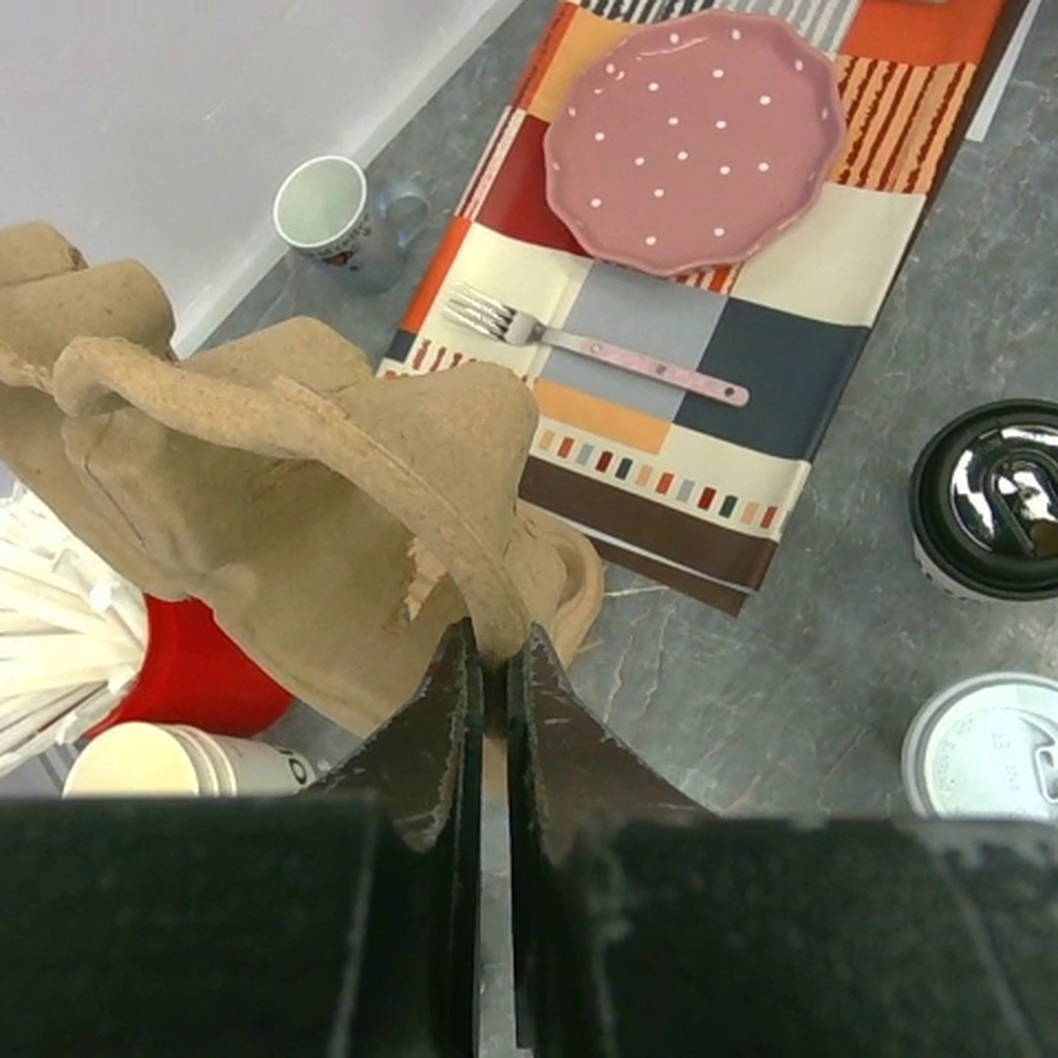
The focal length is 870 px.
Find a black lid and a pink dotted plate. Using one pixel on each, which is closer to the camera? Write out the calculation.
Black lid: pixel (1023, 505), depth ~ 36.5 cm
Pink dotted plate: pixel (697, 142), depth ~ 57.9 cm
Comparison: 36.5 < 57.9
Closer: black lid
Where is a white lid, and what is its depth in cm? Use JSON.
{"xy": [1010, 743], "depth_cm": 36.8}
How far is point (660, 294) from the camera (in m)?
0.573
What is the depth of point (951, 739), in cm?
37.4
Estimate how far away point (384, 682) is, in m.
0.177
